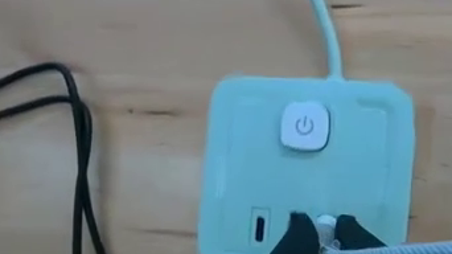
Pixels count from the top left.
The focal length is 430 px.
- Within the camera frame, is the small slot port situated up or down from the round power button?
= down
- Is the round power button narrow enough to fit in the gripper, which opens to 3 centimeters? Answer yes or no.
= yes
